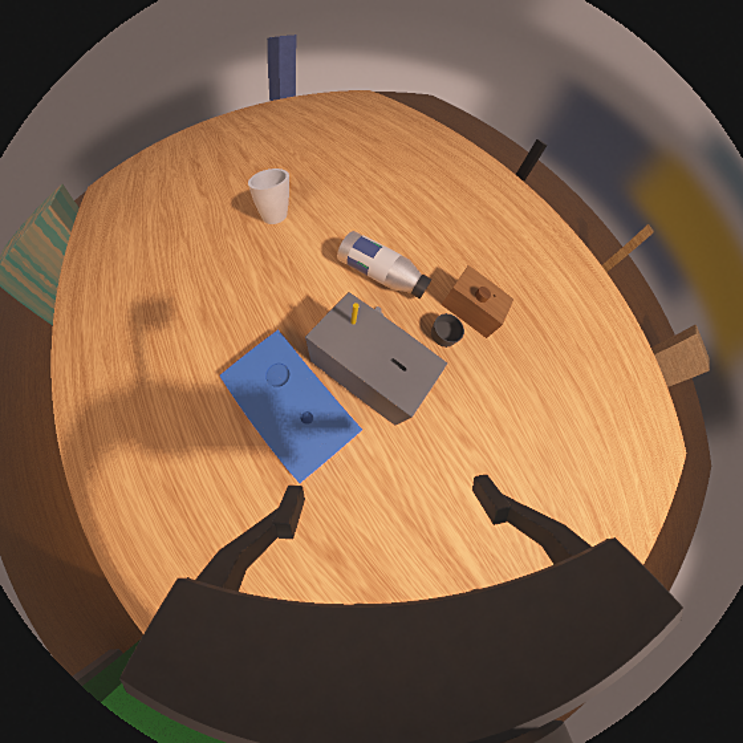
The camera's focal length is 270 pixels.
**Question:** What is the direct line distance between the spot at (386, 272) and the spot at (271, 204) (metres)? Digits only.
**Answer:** 0.20

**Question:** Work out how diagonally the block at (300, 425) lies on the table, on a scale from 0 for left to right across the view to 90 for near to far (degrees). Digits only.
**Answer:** 48

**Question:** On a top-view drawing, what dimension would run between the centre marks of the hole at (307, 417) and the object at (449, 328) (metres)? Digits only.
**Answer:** 0.19

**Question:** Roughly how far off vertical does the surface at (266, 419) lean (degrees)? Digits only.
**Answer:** 90

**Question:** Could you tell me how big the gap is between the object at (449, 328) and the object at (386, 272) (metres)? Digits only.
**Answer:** 0.03

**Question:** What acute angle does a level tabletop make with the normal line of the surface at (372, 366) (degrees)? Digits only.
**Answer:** 90

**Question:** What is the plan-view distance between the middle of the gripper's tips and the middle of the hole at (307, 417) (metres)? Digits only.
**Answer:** 0.08

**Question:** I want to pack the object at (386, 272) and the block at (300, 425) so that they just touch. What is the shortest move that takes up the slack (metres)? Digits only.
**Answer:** 0.12

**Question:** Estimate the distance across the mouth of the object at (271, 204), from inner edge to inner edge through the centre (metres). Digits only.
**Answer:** 0.05

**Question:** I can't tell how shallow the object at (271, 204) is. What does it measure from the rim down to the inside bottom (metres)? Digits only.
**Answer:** 0.07

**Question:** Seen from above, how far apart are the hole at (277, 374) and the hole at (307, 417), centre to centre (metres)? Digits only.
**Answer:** 0.05

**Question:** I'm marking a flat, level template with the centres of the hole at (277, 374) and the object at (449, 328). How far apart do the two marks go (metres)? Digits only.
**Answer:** 0.20

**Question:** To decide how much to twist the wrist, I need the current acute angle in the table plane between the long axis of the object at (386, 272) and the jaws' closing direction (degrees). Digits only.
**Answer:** 34

